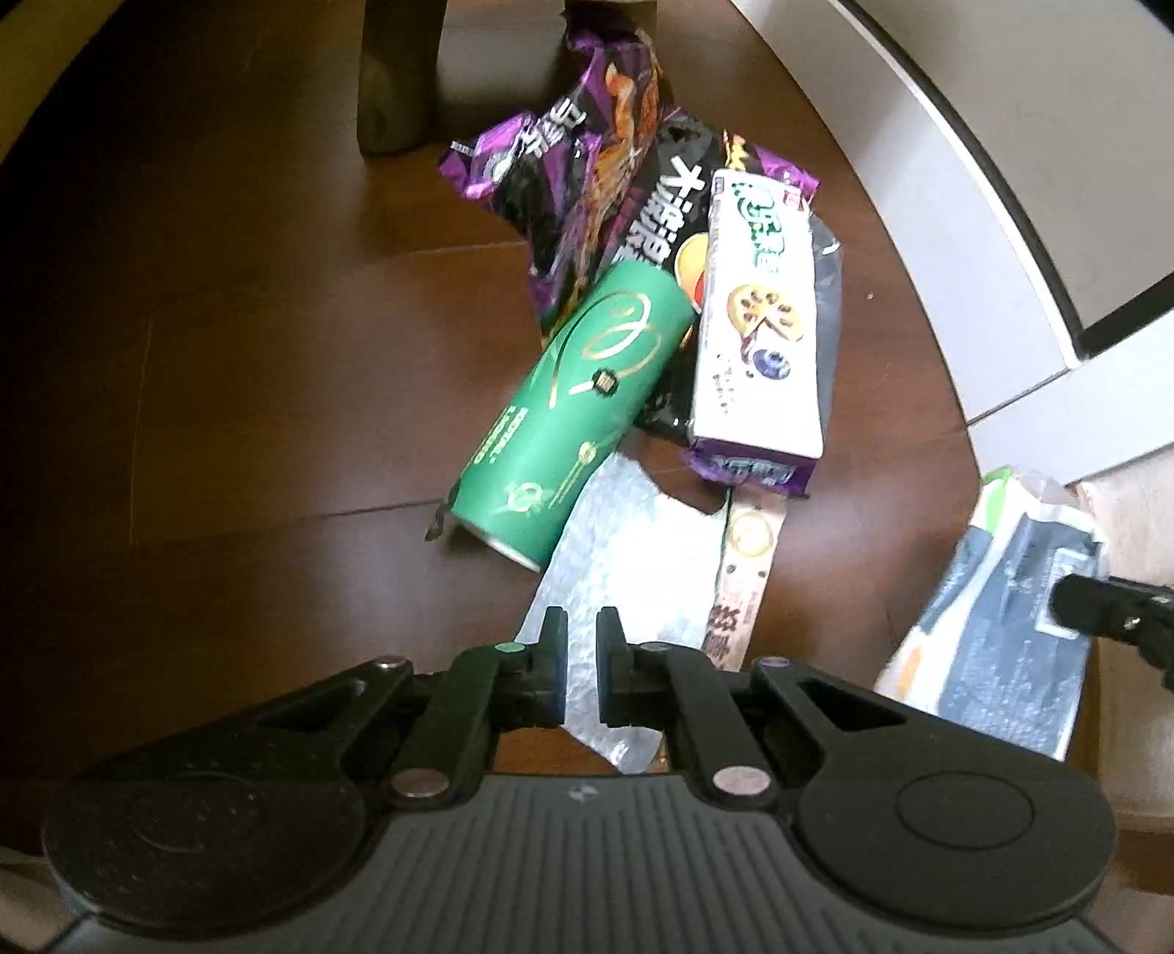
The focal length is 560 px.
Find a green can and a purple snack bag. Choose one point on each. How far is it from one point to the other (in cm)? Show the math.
Green can: pixel (574, 404), depth ~ 21.3 cm
Purple snack bag: pixel (566, 183), depth ~ 18.5 cm
Gap across the image ~ 8.2 cm
Depth gap = 21.3 - 18.5 = 2.8 cm
Total distance = sqrt(gap across the image**2 + depth gap**2) = sqrt(8.2**2 + 2.8**2) = 8.7 cm
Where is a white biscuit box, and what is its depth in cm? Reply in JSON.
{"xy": [762, 321], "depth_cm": 23.0}
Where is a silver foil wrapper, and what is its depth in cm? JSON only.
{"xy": [632, 557], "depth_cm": 24.6}
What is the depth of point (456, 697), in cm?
8.2
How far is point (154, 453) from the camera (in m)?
0.225
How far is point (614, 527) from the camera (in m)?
0.240
